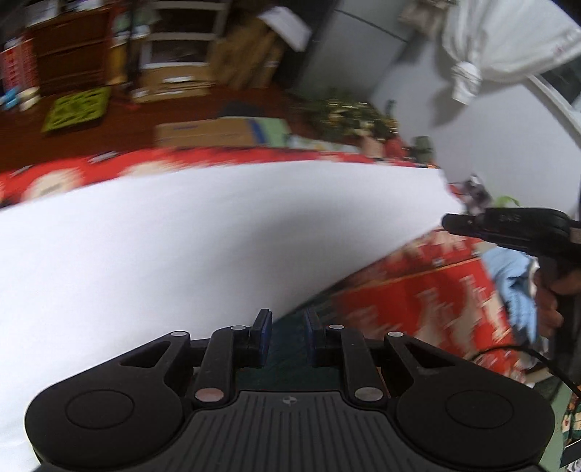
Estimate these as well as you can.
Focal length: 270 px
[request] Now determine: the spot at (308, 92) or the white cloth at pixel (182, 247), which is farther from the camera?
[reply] the spot at (308, 92)
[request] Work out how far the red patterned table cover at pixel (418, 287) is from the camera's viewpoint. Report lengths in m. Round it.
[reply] 0.31m
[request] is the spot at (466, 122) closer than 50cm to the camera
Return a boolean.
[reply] false
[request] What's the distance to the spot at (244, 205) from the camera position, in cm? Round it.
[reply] 28cm
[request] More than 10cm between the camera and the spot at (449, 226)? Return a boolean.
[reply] true
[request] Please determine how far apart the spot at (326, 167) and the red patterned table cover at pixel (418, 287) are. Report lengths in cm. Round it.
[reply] 20cm
